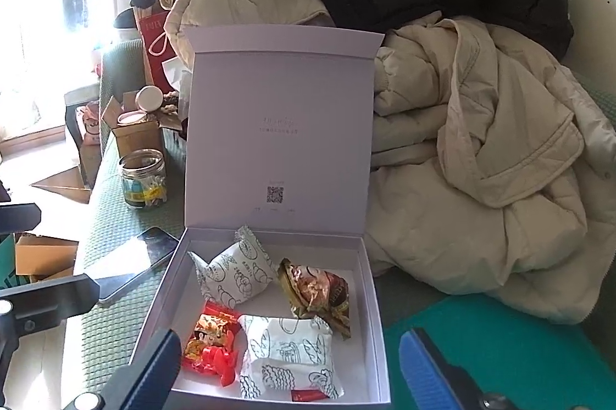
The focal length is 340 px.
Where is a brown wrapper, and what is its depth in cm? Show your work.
Position in the image: (318, 295)
Endpoints: (277, 279), (349, 310)
Span in pixels = sqrt((349 - 277)**2 + (310 - 279)**2) = 78 px
Real span ~ 8.4 cm
Depth = focal length * real span / span in pixels = 340 * 8.4 / 78 = 36.6 cm
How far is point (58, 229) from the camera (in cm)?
67.9
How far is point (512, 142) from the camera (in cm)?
37.1
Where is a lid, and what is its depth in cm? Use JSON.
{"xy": [282, 130], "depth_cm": 38.7}
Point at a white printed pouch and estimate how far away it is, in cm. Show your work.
Position in the image: (233, 273)
Endpoints: (199, 288), (267, 254)
Span in pixels = sqrt((267 - 199)**2 + (288 - 254)**2) = 76 px
Real span ~ 8.8 cm
Depth = focal length * real span / span in pixels = 340 * 8.8 / 76 = 39.4 cm
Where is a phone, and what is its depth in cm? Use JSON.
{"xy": [134, 262], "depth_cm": 42.5}
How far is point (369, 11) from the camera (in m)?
0.407
